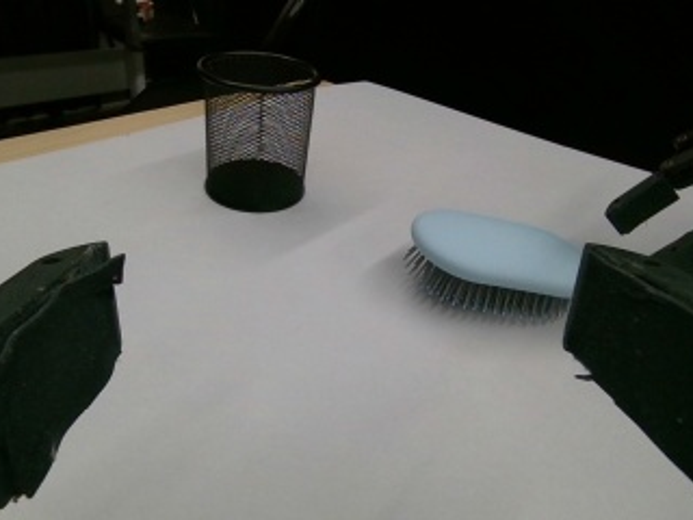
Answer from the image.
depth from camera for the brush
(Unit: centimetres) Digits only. 28.5
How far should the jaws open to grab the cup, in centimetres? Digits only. 7.6
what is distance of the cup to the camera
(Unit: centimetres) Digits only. 32.0
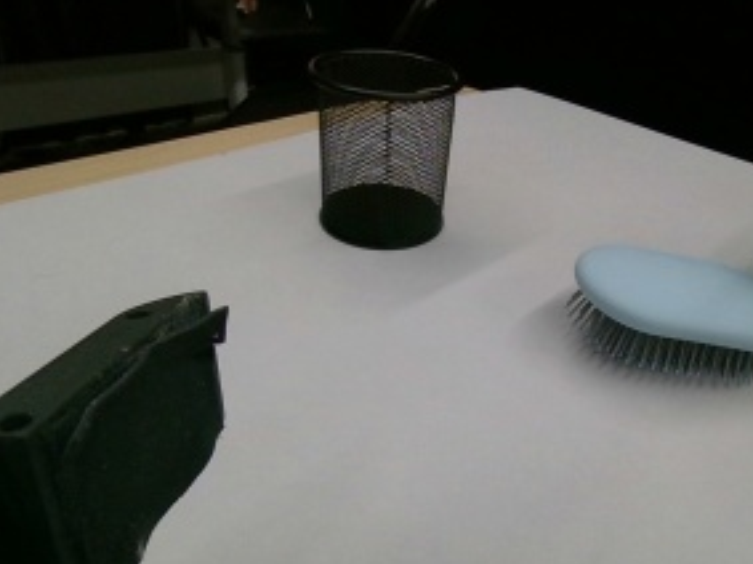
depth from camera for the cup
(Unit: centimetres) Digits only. 34.0
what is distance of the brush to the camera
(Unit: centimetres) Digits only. 28.3
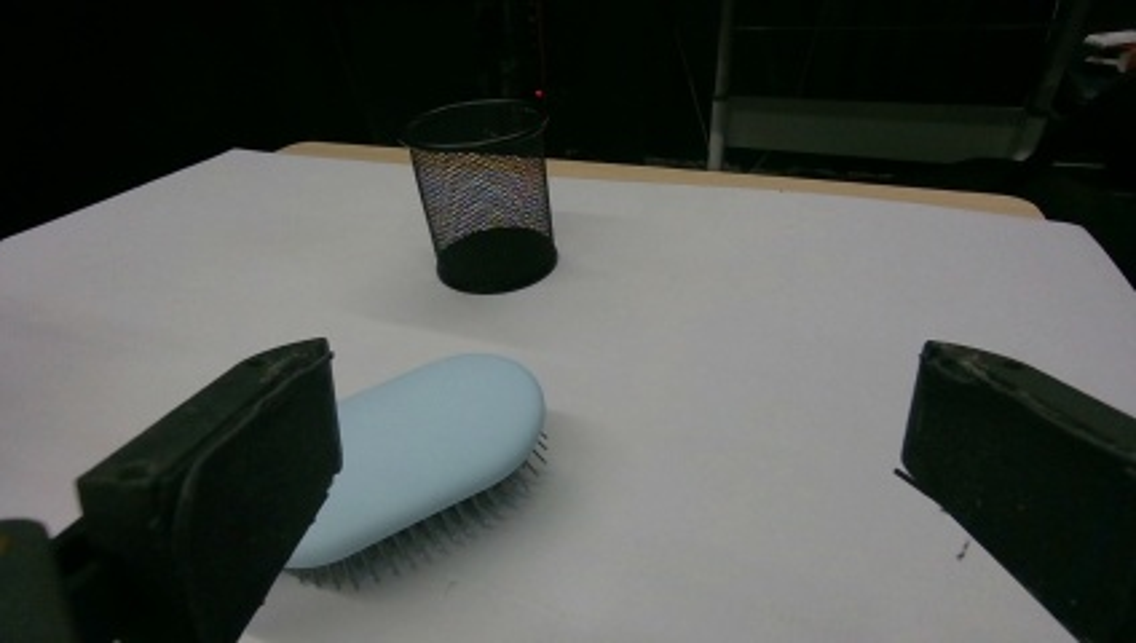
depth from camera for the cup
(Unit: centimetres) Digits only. 34.9
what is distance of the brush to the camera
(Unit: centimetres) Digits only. 21.0
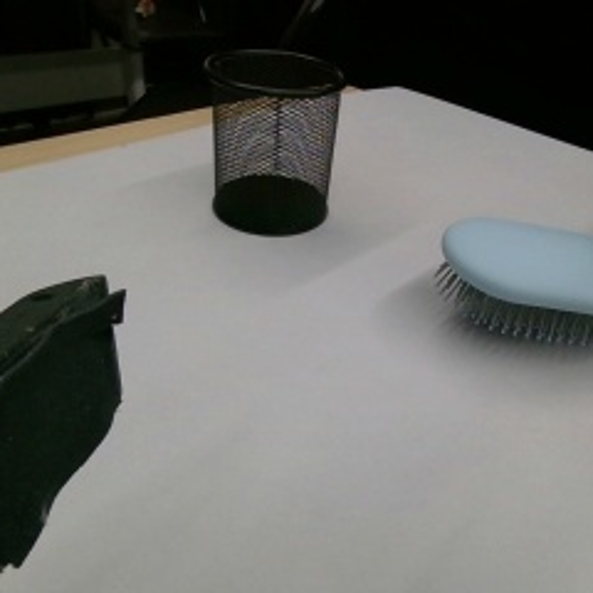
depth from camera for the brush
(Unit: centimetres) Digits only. 27.8
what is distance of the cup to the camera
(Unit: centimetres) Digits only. 33.2
